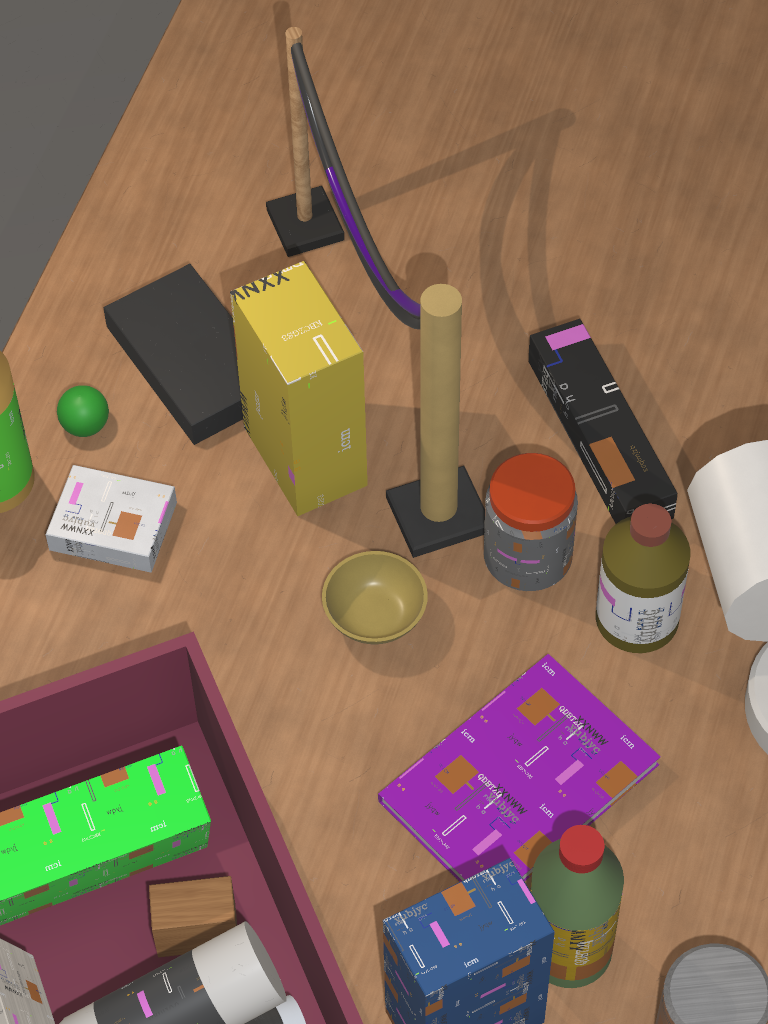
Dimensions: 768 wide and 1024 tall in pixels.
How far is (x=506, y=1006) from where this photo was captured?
173.4 cm

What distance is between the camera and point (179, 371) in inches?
82.03

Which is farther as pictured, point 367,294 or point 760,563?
point 367,294

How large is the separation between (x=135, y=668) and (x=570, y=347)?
1.598ft

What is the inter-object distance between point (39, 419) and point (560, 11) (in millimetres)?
646

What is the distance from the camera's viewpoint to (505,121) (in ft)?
7.436

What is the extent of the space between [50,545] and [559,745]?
0.443m

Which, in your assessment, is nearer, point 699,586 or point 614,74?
point 699,586

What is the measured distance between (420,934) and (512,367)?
61.3 cm

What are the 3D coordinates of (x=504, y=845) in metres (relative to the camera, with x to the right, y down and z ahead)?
(0.090, 0.248, 1.863)

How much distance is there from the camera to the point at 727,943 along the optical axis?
6.016 ft

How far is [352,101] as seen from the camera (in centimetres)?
228.2

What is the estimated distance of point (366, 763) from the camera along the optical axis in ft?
6.289

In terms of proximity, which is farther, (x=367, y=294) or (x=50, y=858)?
(x=367, y=294)

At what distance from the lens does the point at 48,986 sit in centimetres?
181.9

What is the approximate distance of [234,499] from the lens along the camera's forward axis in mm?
2049

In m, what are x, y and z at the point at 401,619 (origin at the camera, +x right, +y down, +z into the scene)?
(0.014, 0.085, 1.980)

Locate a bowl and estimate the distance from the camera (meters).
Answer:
[374,597], 1.992 meters
